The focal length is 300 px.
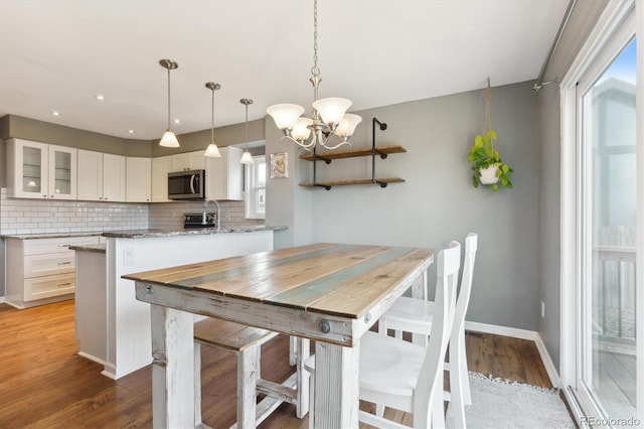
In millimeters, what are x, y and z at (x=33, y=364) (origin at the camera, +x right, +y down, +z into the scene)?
(-2212, 1147, 2316)

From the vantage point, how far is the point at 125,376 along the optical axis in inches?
85.4

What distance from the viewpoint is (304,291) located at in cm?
104

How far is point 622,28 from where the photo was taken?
1.31 m

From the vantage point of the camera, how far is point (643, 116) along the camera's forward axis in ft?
3.30

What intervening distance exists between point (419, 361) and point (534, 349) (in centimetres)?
199

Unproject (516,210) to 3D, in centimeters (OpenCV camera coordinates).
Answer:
(181, -3, 280)

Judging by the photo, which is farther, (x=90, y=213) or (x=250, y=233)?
(x=90, y=213)

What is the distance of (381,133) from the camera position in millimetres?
3432

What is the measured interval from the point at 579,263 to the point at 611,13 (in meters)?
1.33

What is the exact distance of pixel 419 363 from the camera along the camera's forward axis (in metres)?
1.24

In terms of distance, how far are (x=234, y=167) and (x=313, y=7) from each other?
2.81 m

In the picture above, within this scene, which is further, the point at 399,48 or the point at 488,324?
the point at 488,324

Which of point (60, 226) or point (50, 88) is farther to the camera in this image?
point (60, 226)

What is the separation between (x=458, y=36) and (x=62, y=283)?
5236mm

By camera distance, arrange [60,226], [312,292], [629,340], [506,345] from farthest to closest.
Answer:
[60,226], [506,345], [629,340], [312,292]

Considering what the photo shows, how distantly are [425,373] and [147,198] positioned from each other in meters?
5.25

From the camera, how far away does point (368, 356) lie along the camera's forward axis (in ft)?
4.17

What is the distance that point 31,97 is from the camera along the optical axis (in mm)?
3232

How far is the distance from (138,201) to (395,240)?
4.24 metres

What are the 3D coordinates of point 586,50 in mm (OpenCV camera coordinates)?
(1361, -843, 1556)

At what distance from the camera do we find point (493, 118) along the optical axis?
2889mm

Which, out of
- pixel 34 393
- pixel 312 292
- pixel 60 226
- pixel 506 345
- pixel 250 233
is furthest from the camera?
pixel 60 226
